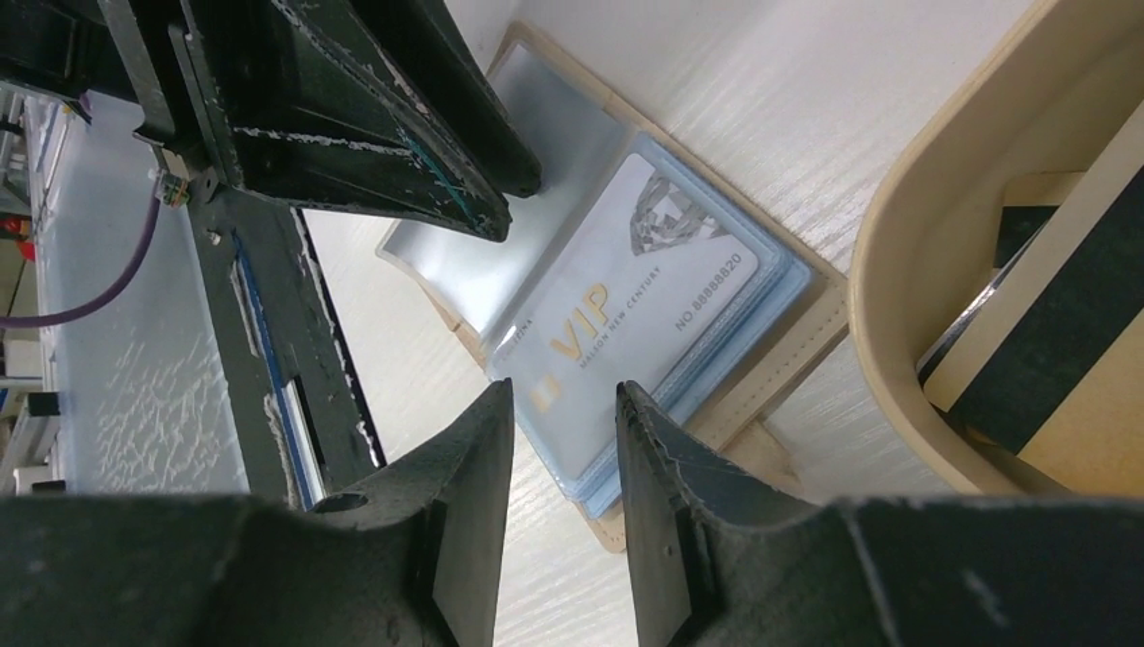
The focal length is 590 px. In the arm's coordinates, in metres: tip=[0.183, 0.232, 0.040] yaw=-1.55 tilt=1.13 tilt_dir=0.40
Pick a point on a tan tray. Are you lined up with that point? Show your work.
Tan tray: pixel (1031, 120)
Going straight down, the gripper lands at: (633, 390)
Gap right in the picture ≈ 0.099 m
Gap up in the picture ≈ 0.051 m
Picture right, in the arm's axes = (cos(yaw), sin(yaw)) = (cos(-1.55), sin(-1.55)) = (0.021, -1.000)
Picture up, in the arm's axes = (-sin(yaw), cos(yaw)) = (1.000, 0.021)
Move = gap right × picture right + gap up × picture up = 0.099 × (0.021, -1.000) + 0.051 × (1.000, 0.021) = (0.053, -0.098) m
Target = tip + move = (0.183, 0.232) + (0.053, -0.098) = (0.236, 0.134) m
Length of the move = √(0.053² + (-0.098)²) = 0.111 m
Lined up (within 0.02 m)? 0.111 ≥ 0.02, so no
